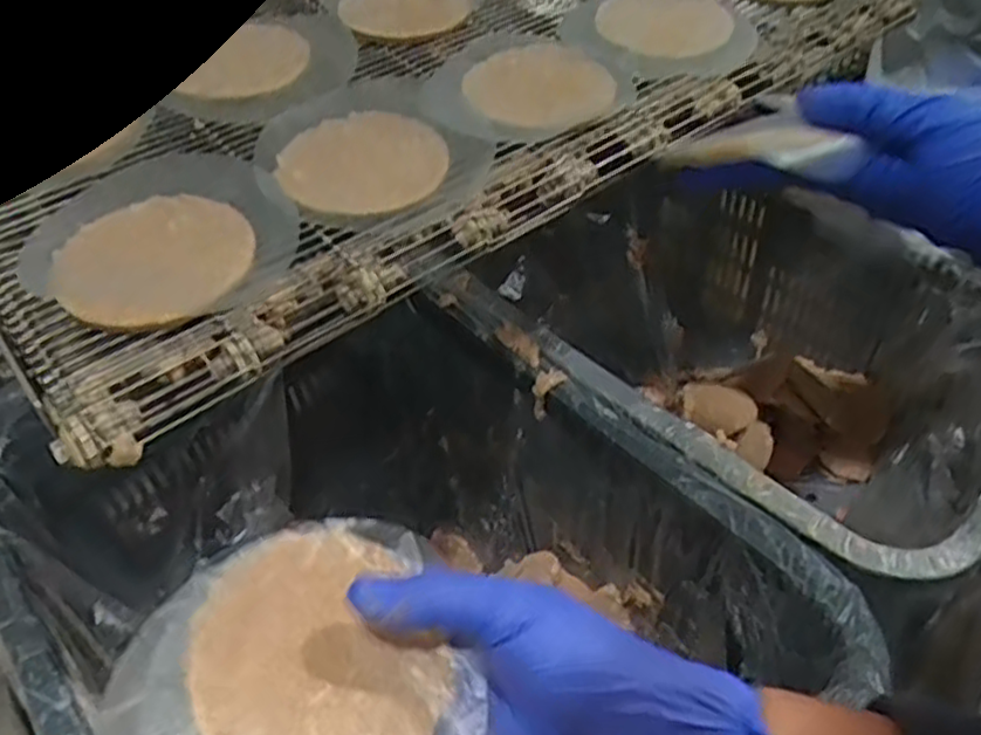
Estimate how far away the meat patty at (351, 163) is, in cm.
40.7
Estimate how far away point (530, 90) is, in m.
0.456
